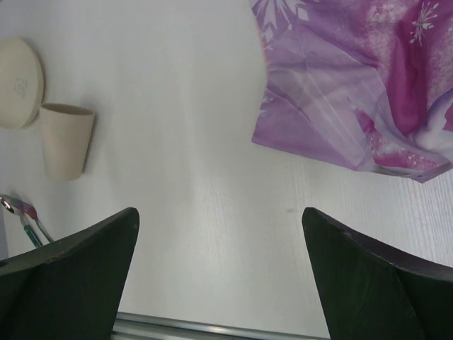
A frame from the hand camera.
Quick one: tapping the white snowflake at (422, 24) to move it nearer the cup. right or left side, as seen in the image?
right
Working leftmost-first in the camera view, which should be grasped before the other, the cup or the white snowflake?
the cup
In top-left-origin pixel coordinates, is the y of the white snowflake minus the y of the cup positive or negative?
negative
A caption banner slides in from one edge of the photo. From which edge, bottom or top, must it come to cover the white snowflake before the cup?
top
